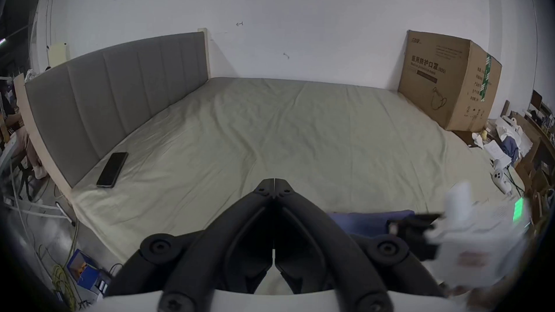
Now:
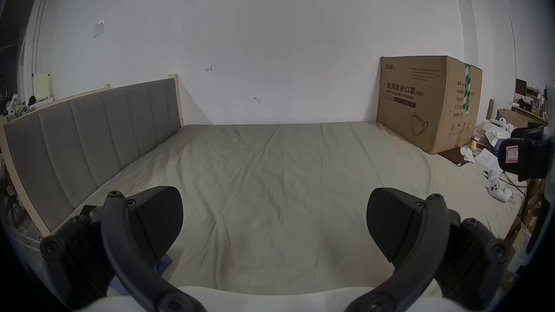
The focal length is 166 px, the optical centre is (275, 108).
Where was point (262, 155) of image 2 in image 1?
[293, 105]
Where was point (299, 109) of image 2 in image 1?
[326, 68]
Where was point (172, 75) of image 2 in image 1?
[201, 29]
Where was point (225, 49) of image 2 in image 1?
[258, 4]
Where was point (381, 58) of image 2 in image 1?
[408, 31]
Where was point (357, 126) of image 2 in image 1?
[380, 92]
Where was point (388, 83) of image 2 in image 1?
[413, 56]
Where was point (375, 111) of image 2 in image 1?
[397, 81]
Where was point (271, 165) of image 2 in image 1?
[302, 113]
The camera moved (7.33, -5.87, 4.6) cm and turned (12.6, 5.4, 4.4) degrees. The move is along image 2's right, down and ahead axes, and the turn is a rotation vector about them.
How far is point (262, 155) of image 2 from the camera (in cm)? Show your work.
In image 1: (293, 105)
Lens distortion: small
With the camera's turn undone = (293, 105) rotated by (-12.6, -5.4, -4.4) degrees = (279, 141)
Shift in x = 279 - 262 = 17 px
Pixels from centre = 279 - 275 = 4 px
Depth = (focal length · move right - pixels from centre · move ahead) / shift = (166 · 7.33 - 4 · 4.6) / 17 = (1216.78 - 18.4) / 17 = 1198.38 / 17 = 70.5 cm
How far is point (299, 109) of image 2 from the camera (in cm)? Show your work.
In image 1: (326, 68)
Lens distortion: small
With the camera's turn undone = (326, 68) rotated by (-12.6, -5.4, -4.4) degrees = (306, 103)
Shift in x = 306 - 299 = 7 px, too small to triangulate
Depth ≈ 115.4 cm
